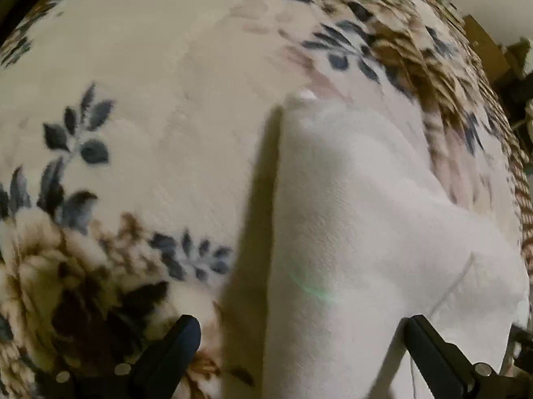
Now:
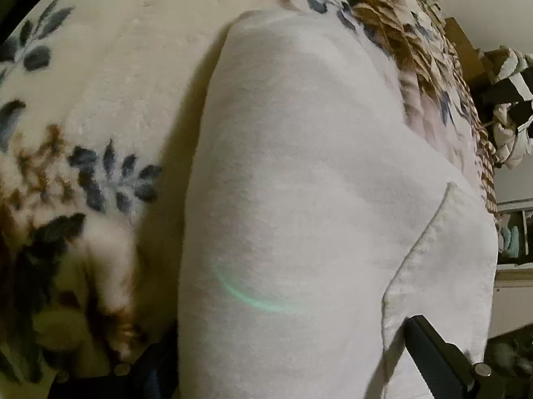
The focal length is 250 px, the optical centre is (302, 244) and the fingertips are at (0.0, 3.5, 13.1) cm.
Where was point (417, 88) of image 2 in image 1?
[441, 128]
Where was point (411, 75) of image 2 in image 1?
[435, 116]
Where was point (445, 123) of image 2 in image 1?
[472, 152]
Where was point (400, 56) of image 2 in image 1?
[423, 96]
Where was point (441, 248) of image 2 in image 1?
[461, 305]
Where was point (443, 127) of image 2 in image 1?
[470, 158]
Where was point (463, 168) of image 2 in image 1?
[492, 197]
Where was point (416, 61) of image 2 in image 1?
[439, 92]
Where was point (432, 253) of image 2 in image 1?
[451, 310]
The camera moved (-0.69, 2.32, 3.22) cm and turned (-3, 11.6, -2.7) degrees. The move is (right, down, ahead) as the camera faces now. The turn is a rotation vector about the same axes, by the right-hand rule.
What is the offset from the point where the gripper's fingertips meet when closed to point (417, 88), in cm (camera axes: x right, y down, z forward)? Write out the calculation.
In image 1: (441, 128)
Lens distortion: too large to triangulate
Depth ≈ 17.2 cm
Right of the camera ≈ 10.1 cm
Down from the camera ≈ -13.8 cm
Offset = (right, down, depth) − fingertips = (10.1, -13.8, 17.2) − (0.0, 3.5, 13.1) = (10.1, -17.3, 4.1) cm
Is that point where the fingertips would close? no
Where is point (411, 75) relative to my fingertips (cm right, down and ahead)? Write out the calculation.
In image 1: (435, 116)
Lens distortion: too large to triangulate
Depth ≈ 17.0 cm
Right of the camera ≈ 9.7 cm
Down from the camera ≈ -15.1 cm
Offset = (right, down, depth) − fingertips = (9.7, -15.1, 17.0) − (0.0, 3.5, 13.1) = (9.7, -18.6, 3.9) cm
Is that point where the fingertips would close? no
